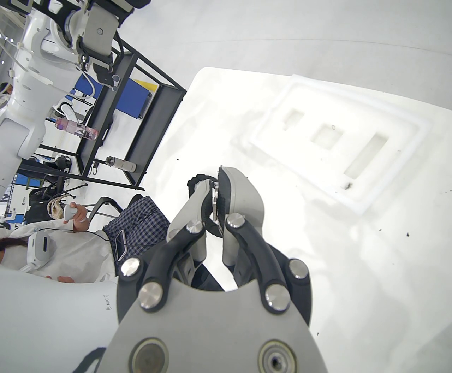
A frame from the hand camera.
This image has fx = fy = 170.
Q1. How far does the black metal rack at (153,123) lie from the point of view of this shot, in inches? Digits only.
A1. 49.5

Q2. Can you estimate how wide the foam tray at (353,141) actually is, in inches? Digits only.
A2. 8.4

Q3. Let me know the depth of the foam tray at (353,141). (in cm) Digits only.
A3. 33.1

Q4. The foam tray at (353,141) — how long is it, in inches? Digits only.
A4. 12.1

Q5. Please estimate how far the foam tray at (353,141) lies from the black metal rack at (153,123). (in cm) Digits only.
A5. 125.8

